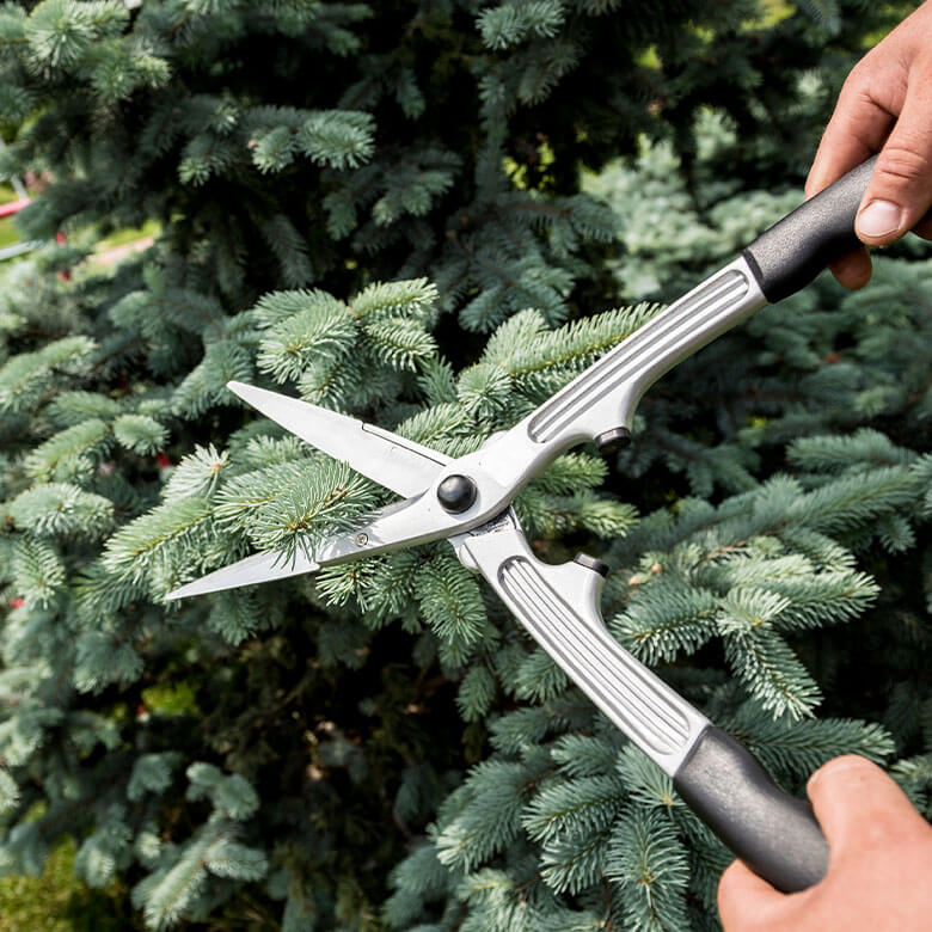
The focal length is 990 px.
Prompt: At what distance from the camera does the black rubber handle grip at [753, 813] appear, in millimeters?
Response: 429 mm

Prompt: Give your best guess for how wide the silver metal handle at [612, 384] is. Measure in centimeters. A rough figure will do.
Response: 3 cm

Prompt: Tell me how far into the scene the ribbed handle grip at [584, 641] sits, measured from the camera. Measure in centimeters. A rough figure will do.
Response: 48 cm

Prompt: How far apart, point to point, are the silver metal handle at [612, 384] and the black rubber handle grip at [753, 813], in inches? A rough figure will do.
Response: 9 in

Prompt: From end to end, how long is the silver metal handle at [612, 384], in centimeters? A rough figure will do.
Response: 18 cm

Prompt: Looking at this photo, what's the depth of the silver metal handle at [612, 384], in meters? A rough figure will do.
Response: 0.52 m

